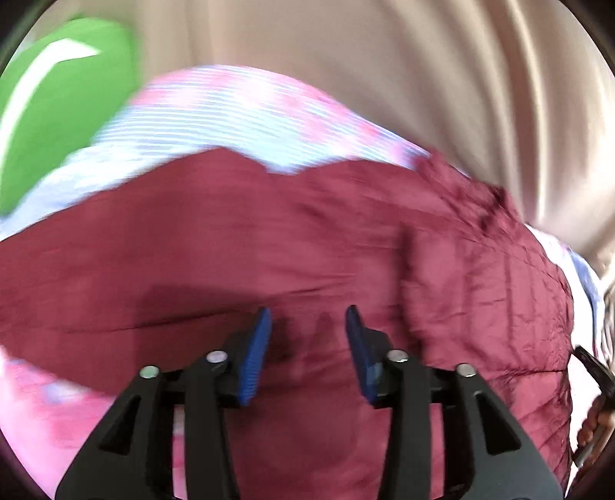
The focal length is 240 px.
which one closer to camera, the maroon puffer jacket seen at (308, 246) or the surface at (337, 88)? Answer: The maroon puffer jacket seen at (308, 246).
In terms of depth, which comes first from the camera: the surface at (339, 163) or the surface at (282, 211)? Answer: The surface at (282, 211).
From the surface at (457, 164), how far is the maroon puffer jacket seen at (308, 246)? A rough figure will do. Don't use digits. Answer: Thirty centimetres.
What's the range from the camera to the surface at (238, 247)? A rough figure will do. Don't use digits. Answer: Fifteen centimetres.
How far away does the surface at (283, 276) sit from the point where this was shot? A rough figure will do. Don't use digits. Answer: Fifteen centimetres.
The surface at (457, 164) — depth? A rough figure will do. Don't use digits. Answer: Thirty centimetres.
